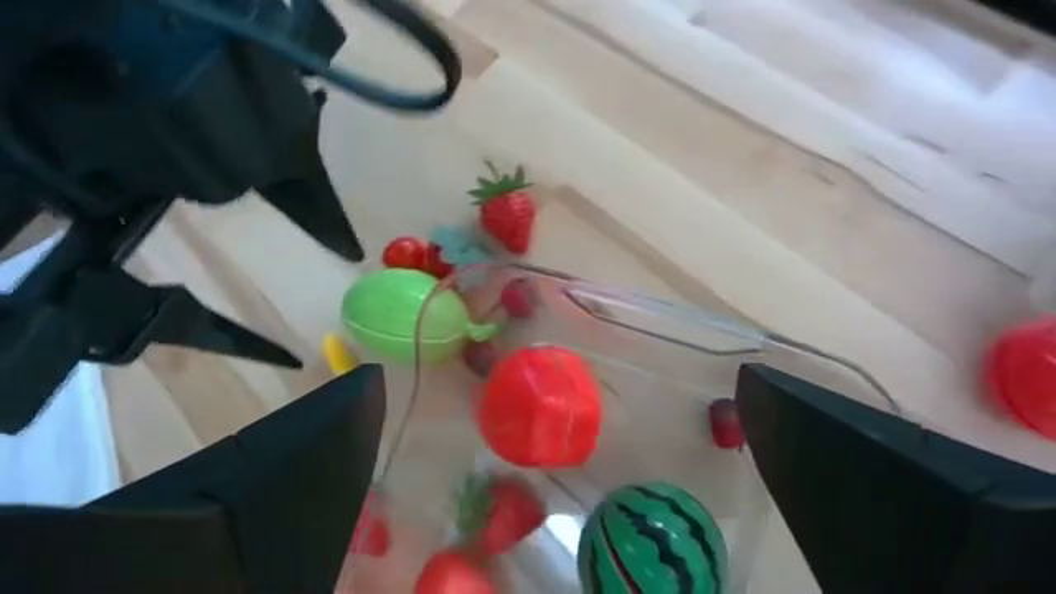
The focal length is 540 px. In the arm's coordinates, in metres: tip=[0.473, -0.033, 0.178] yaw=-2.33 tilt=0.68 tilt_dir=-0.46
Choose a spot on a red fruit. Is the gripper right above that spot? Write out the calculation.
Red fruit: pixel (537, 405)
Going straight down, the gripper lands at: (628, 429)
Error right in the picture ≈ -0.037 m
Error up in the picture ≈ 0.008 m
Picture right, in the arm's axes = (cos(yaw), sin(yaw)) = (cos(-2.33), sin(-2.33)) = (-0.688, -0.725)
Picture up, in the arm's axes = (-sin(yaw), cos(yaw)) = (0.725, -0.688)
Move = error right · picture right + error up · picture up = -0.037 · (-0.688, -0.725) + 0.008 · (0.725, -0.688) = (0.031, 0.021) m
Goal = tip + move = (0.473, -0.033) + (0.031, 0.021) = (0.504, -0.012) m
Length of the move = √(0.031² + 0.021²) = 0.037 m
Lined up (within 0.02 m)? 0.037 ≥ 0.02, so no
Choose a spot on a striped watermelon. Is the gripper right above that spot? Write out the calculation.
Striped watermelon: pixel (649, 532)
Going straight down, the gripper lands at: (628, 429)
Error right in the picture ≈ 0.009 m
Error up in the picture ≈ -0.043 m
Picture right, in the arm's axes = (cos(yaw), sin(yaw)) = (cos(-2.33), sin(-2.33)) = (-0.688, -0.725)
Picture up, in the arm's axes = (-sin(yaw), cos(yaw)) = (0.725, -0.688)
Move = error right · picture right + error up · picture up = 0.009 · (-0.688, -0.725) + (-0.043) · (0.725, -0.688) = (-0.037, 0.023) m
Goal = tip + move = (0.473, -0.033) + (-0.037, 0.023) = (0.436, -0.010) m
Length of the move = √((-0.037)² + 0.023²) = 0.044 m
Lined up (within 0.02 m)? 0.044 ≥ 0.02, so no
